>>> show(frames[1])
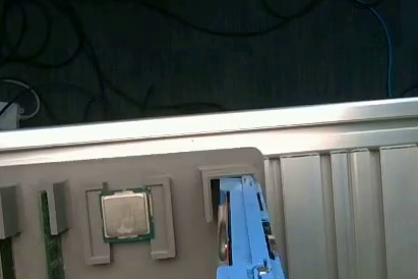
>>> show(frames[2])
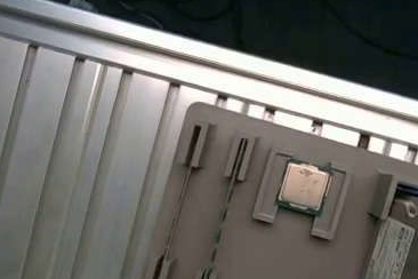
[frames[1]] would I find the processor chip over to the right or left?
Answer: left
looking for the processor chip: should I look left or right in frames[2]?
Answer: right
